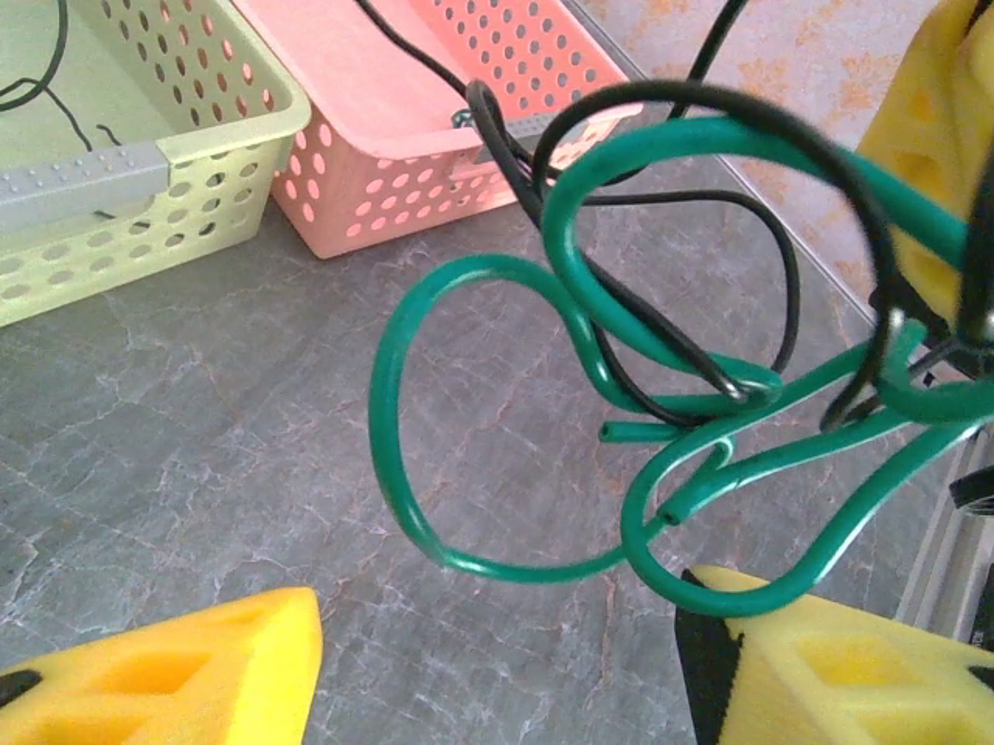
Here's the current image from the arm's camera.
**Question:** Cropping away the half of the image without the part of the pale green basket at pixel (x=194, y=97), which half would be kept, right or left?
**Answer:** Left

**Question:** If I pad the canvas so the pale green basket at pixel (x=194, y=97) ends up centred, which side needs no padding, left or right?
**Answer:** Right

